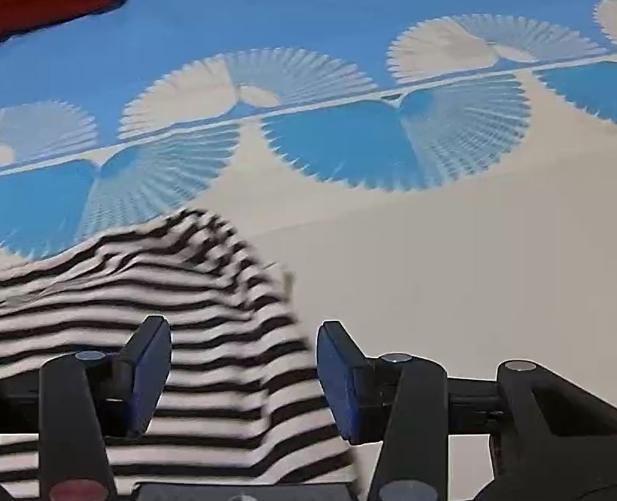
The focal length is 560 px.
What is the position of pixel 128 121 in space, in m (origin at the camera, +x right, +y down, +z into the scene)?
(-0.191, -0.137, 0.562)

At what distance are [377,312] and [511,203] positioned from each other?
0.476 feet

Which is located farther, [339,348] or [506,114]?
[506,114]

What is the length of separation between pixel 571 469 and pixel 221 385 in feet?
0.84

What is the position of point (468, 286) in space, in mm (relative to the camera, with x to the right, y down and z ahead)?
(106, 25, 359)

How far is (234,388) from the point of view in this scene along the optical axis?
0.30 metres

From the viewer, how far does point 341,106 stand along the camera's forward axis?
0.53m

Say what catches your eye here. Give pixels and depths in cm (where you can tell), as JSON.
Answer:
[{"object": "striped garment", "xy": [11, 342]}, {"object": "bed", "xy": [512, 312], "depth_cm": 33.9}]

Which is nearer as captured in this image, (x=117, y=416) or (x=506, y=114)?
(x=117, y=416)

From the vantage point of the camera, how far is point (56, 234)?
1.460ft

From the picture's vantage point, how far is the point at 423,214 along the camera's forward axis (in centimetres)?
41.2

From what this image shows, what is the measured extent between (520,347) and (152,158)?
1.194ft

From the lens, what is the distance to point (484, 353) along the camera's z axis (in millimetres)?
321

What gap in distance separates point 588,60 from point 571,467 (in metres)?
0.60

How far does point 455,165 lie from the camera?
44.8 centimetres

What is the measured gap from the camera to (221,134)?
1.697 ft

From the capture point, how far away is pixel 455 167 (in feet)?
1.46

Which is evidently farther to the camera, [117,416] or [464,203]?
[464,203]
